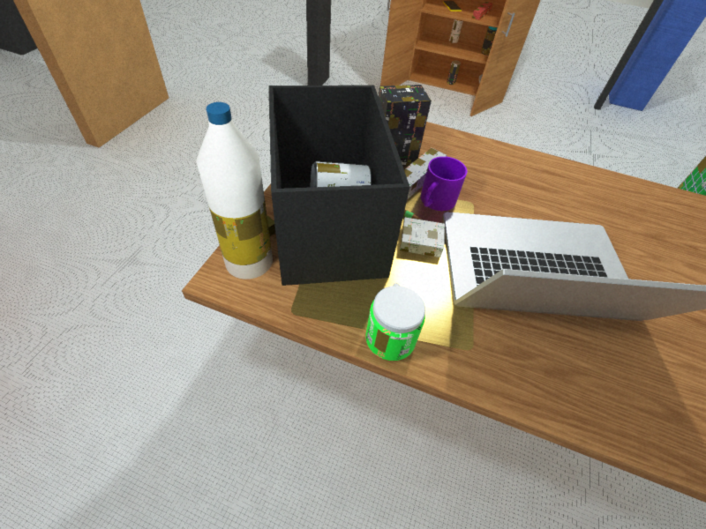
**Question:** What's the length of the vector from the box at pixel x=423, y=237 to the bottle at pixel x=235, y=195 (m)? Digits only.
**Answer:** 0.377

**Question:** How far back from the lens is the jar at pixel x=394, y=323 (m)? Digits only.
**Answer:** 0.581

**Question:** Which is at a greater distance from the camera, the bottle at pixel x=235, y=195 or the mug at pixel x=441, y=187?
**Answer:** mug

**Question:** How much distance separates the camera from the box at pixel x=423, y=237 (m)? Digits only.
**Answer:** 0.795

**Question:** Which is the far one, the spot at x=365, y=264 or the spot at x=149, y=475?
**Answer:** spot at x=149, y=475

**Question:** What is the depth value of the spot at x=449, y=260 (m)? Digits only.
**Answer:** 0.785

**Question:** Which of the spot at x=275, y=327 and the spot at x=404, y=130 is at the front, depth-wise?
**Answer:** spot at x=275, y=327

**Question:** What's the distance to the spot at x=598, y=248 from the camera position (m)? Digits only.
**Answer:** 0.832

